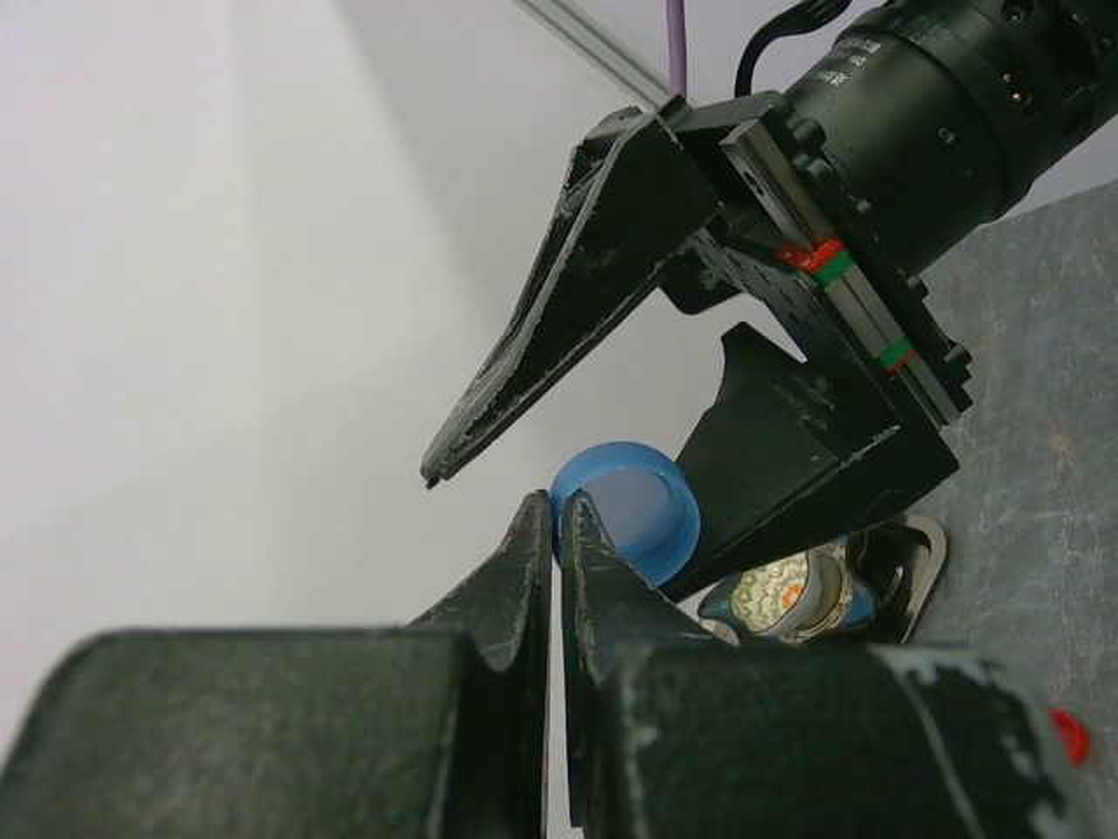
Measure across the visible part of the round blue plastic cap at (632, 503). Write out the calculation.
Real span ~ 3.3 cm
Edge pixels: (567, 465), (696, 541)
Span in the image = sqrt((696 - 567)**2 + (541 - 465)**2) = 150 px
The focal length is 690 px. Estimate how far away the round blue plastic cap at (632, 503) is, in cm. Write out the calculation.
Depth = focal length * real span / span in the image = 690 * 3.3 / 150 = 15.2 cm
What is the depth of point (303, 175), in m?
0.686
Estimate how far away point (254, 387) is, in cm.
65.6
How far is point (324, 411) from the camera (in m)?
0.677
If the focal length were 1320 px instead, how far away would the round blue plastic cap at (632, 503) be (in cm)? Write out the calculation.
Depth = focal length * real span / span in the image = 1320 * 3.3 / 150 = 29.0 cm
